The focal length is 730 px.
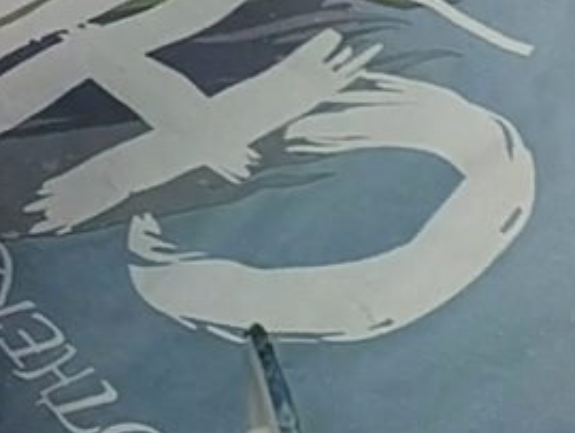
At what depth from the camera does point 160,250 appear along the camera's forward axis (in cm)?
18.4

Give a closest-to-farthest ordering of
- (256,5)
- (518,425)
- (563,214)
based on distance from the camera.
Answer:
(518,425) < (563,214) < (256,5)

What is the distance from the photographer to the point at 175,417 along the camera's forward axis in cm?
16.3

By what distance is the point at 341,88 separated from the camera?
205 millimetres

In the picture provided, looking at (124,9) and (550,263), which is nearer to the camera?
(550,263)

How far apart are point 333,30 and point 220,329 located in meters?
0.098

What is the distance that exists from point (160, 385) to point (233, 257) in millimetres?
37

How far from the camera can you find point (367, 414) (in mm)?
160

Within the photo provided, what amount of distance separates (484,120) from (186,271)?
90 millimetres

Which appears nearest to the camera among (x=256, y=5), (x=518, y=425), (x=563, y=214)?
(x=518, y=425)

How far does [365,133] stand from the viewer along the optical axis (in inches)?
7.75

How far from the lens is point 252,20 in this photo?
0.723ft

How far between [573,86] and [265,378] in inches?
5.57

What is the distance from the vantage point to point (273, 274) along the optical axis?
178 millimetres

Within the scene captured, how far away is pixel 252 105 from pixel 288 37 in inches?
1.09

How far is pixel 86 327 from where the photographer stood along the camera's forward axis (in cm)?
17.5

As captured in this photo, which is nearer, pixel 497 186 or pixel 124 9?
pixel 497 186

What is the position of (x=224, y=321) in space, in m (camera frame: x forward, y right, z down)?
(0.174, -0.015, 0.025)

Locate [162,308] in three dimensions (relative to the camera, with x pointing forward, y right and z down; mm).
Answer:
(176, -30, 22)

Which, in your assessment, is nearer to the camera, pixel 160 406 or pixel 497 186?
pixel 160 406

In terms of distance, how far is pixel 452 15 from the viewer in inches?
8.49

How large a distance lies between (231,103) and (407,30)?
0.058 meters

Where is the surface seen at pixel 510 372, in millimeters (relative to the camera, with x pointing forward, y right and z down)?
(162, 51, 36)
